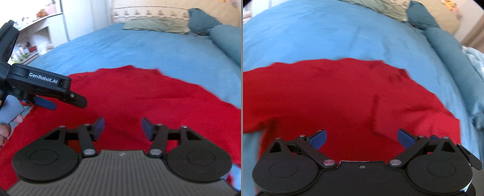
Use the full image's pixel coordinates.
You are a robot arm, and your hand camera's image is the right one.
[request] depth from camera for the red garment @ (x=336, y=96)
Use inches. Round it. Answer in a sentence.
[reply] Along the camera's viewing axis, the red garment @ (x=336, y=96) is 8 inches out.
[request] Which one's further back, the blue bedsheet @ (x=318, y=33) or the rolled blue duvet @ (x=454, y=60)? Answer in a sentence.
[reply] Comparing the blue bedsheet @ (x=318, y=33) with the rolled blue duvet @ (x=454, y=60), the object at greater depth is the rolled blue duvet.
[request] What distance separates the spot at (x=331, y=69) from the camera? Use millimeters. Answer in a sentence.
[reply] From the lens, the spot at (x=331, y=69) is about 223 millimeters away.
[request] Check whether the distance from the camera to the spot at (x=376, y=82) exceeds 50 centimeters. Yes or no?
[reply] No
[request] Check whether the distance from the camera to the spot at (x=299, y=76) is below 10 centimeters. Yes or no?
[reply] No
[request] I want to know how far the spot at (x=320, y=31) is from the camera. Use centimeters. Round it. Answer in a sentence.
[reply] The spot at (x=320, y=31) has a depth from the camera of 29 centimeters.
